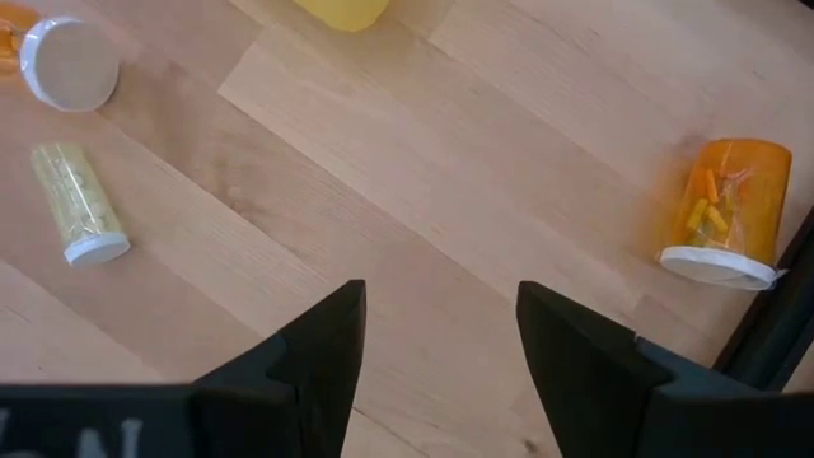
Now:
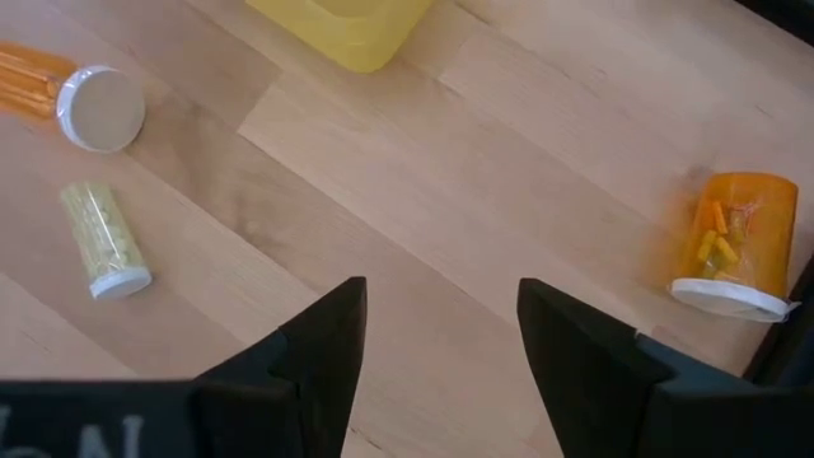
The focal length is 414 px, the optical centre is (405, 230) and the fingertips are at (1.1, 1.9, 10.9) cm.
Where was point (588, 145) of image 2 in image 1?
[582, 111]
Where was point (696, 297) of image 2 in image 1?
[686, 264]
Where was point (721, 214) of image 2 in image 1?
[713, 182]
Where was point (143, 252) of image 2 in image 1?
[120, 217]
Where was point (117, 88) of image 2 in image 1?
[86, 41]
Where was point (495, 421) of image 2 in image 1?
[480, 390]
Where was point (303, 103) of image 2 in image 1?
[286, 63]
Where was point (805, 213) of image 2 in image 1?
[799, 180]
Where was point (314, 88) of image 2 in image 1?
[298, 47]
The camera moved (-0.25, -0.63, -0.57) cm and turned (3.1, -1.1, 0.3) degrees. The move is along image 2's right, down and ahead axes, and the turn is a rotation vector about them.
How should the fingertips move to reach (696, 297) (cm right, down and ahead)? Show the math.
Match in image 1: (686, 264)
Lens distortion: small
With the camera's turn undone = (686, 264) rotated by (-3.1, 1.1, -0.3) degrees = (700, 286)
Shift in y = 286 - 297 = -11 px
Pixels from centre = 286 - 230 = 56 px
Depth = (focal length * move down - pixels from centre * move ahead) / shift = (414 * (-0.63) - 56 * (-0.57)) / (-11) = (-260.82 - (-31.92)) / (-11) = -228.9 / (-11) = 20.8 cm
Right of the camera ≈ 14.8 cm
Down from the camera ≈ 3.4 cm
Offset = (right, down, depth) - fingertips = (14.8, 3.4, 20.8) - (1.1, 1.9, 10.9) = (13.7, 1.5, 9.9) cm
Between the fingers? no
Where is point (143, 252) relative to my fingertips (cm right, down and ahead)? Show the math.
Match in image 1: (120, 217)
Lens distortion: small
With the camera's turn undone = (120, 217) rotated by (-3.1, 1.1, -0.3) degrees = (132, 241)
Shift in x = 132 - 143 = -11 px
Pixels from centre = 132 - 405 = -273 px
Depth = (focal length * move right - pixels from centre * move ahead) / shift = (414 * (-0.25) - (-273) * (-0.57)) / (-11) = (-103.5 - 155.61) / (-11) = -259.11 / (-11) = 23.6 cm
Right of the camera ≈ -15.1 cm
Down from the camera ≈ 1.3 cm
Offset = (right, down, depth) - fingertips = (-15.1, 1.3, 23.6) - (1.1, 1.9, 10.9) = (-16.2, -0.6, 12.7) cm
Between the fingers? no
